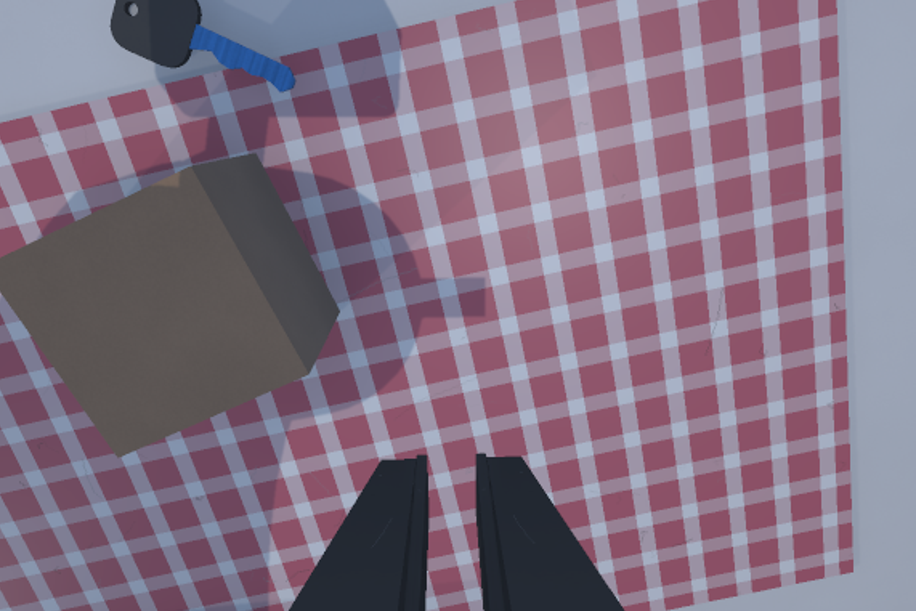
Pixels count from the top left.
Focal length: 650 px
<question>how much sideways and how much vertical for the gripper to target the cube at (174, 302)
A) 7.0 cm to the right and 1.5 cm up
B) 7.0 cm to the left and 1.5 cm up</question>
<answer>B</answer>
<question>how much sideways and how much vertical for the gripper to target the key at (180, 29)
A) 8.0 cm to the right and 8.5 cm down
B) 8.0 cm to the right and 8.5 cm up
C) 8.0 cm to the left and 8.5 cm down
D) 8.0 cm to the left and 8.5 cm up</question>
<answer>D</answer>
<question>Pixel (836, 388): nearer than 40 cm to the end effector's fingertips?
A) No
B) Yes</question>
<answer>B</answer>
<question>How far does the arm still need to advance before the fingertips are even with the cube at (174, 302)?
A) 6.4 cm
B) 12.5 cm
C) 24.2 cm</question>
<answer>A</answer>
